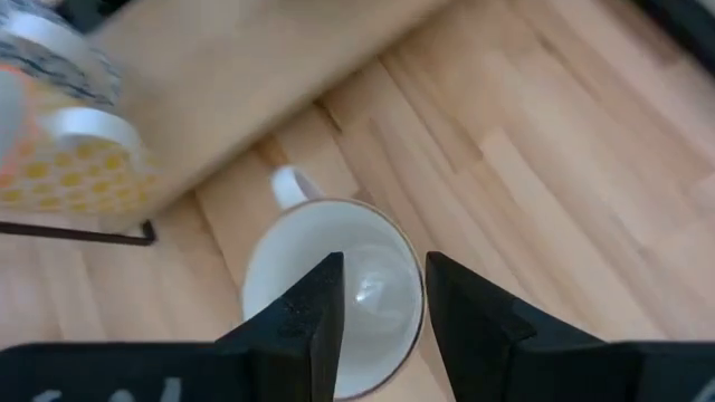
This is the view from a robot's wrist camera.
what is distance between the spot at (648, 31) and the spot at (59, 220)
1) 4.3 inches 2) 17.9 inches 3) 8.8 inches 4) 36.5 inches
2)
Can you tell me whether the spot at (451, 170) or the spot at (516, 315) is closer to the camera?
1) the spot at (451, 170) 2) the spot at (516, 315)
2)
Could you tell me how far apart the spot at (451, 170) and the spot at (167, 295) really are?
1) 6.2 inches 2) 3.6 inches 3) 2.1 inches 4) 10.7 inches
4)
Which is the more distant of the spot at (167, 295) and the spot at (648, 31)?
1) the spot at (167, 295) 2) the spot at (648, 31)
1)
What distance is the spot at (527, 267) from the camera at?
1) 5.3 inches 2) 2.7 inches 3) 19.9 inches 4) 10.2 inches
4)
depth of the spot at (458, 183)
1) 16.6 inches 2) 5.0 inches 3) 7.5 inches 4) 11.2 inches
4)
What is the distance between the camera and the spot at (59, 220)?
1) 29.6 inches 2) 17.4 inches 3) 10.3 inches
3)
